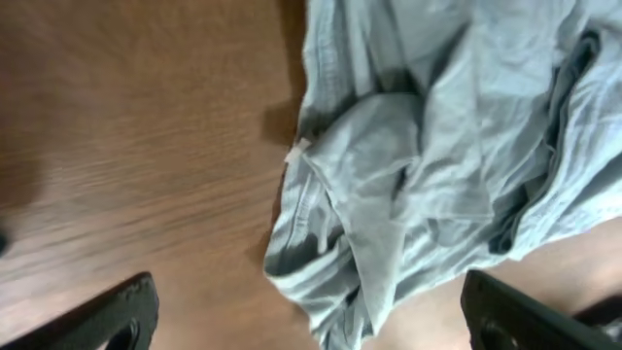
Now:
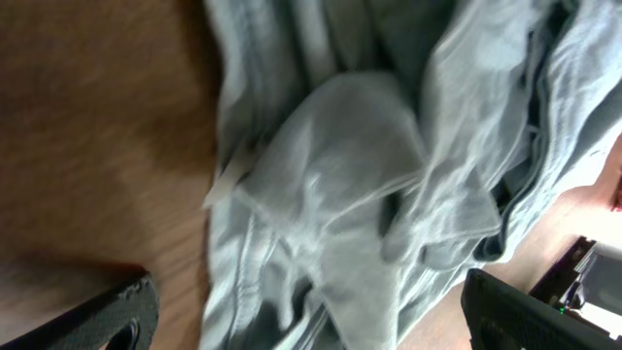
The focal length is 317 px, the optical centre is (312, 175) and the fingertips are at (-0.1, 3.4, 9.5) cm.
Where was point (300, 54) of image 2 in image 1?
[352, 81]
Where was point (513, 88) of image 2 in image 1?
[536, 112]
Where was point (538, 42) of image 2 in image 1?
[565, 77]
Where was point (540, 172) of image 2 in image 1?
[552, 184]
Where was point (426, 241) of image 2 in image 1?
[426, 213]
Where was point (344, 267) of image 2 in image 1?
[366, 222]
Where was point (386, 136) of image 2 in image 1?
[397, 136]
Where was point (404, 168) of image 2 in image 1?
[404, 156]
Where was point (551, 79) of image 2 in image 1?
[571, 108]
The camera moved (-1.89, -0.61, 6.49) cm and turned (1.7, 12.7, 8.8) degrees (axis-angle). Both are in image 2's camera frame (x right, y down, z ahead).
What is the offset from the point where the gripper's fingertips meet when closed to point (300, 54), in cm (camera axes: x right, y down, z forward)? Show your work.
Same point in image 1: (352, 81)
Lens distortion: small
Corrected for the turn = (352, 81) rotated by (-1.7, -12.7, -8.8) degrees = (268, 91)
Shift in y = 91 - 54 = 37 px
Pixels from centre = 91 - 175 = -84 px
Depth = (focal length * move down - pixels from centre * move ahead) / shift = (317 * (-0.61) - (-84) * 6.49) / 37 = (-193.37 - (-545.16)) / 37 = 351.79 / 37 = 9.5 cm
Right of the camera = (x - centre x) * depth / focal length = (300 - 312) * 9.5 / 317 = -0.4 cm
Down from the camera = (y - centre y) * depth / focal length = (54 - 175) * 9.5 / 317 = -3.6 cm
Offset = (right, down, depth) - fingertips = (-0.4, -3.6, 9.5) - (-0.1, 3.4, 9.5) = (-0.3, -7.0, 0.0) cm
Would closing now pinch that exact spot? no
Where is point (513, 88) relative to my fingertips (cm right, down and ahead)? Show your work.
Same point in image 1: (536, 112)
Lens distortion: small
Corrected for the turn = (536, 112) rotated by (-1.7, -12.7, -8.8) degrees = (433, 104)
Shift in x = 433 - 513 = -80 px
Pixels from centre = 433 - 312 = 121 px
Depth = (focal length * move right - pixels from centre * move ahead) / shift = (317 * (-1.89) - 121 * 6.49) / (-80) = (-599.13 - 785.29) / (-80) = -1384.42 / (-80) = 17.3 cm
Right of the camera ≈ 11.2 cm
Down from the camera ≈ -4.8 cm
Offset = (right, down, depth) - fingertips = (11.2, -4.8, 17.3) - (-0.1, 3.4, 9.5) = (11.3, -8.2, 7.8) cm
Would closing now pinch that exact spot? no
